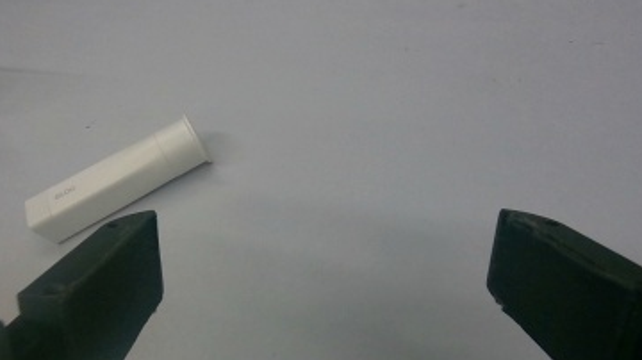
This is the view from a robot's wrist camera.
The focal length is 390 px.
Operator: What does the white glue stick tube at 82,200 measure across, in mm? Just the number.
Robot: 24
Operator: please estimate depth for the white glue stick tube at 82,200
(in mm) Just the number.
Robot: 178
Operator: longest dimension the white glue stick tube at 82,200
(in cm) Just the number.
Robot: 8.5
